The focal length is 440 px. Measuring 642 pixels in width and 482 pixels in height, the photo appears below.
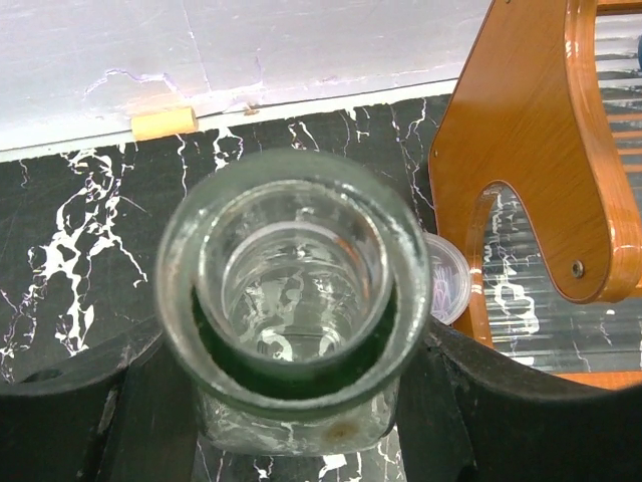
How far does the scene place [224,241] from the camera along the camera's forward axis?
0.317 feet

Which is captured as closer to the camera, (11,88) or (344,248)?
(344,248)

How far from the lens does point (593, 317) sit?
0.299 metres

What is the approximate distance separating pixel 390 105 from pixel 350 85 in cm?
3.8

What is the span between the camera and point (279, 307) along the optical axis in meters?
0.108

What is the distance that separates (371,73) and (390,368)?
1.052 feet

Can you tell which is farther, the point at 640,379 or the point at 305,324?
the point at 640,379

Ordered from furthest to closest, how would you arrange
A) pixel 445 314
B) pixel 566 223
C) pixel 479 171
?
pixel 445 314 > pixel 479 171 > pixel 566 223

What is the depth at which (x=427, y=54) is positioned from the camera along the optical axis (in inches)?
14.00

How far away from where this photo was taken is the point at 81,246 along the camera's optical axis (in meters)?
0.318

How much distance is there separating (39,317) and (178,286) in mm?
273

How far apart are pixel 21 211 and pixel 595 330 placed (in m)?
0.429

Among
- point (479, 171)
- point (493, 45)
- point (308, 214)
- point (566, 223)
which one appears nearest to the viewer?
point (308, 214)

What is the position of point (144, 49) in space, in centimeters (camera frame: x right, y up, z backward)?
(-12.7, 13.8, -30.7)

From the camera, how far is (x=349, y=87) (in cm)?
36.4

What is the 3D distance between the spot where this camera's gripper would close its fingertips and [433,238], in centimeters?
13.8

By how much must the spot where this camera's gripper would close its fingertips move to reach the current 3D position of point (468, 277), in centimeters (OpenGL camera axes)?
(9.5, -0.2, -10.8)

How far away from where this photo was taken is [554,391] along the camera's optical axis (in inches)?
2.53

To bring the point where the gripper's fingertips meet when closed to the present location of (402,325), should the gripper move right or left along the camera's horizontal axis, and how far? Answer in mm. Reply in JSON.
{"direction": "right", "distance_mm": 26}

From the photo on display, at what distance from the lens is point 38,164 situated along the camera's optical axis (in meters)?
0.343

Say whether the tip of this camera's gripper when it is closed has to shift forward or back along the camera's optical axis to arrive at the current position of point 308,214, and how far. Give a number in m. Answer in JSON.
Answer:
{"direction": "back", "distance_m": 0.048}

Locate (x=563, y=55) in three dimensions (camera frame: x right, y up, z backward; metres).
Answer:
(0.085, 0.065, -0.155)

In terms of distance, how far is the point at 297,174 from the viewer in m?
0.098

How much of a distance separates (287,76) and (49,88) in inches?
7.21

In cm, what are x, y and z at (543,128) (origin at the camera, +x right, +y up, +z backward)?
(8.6, 4.4, -17.0)
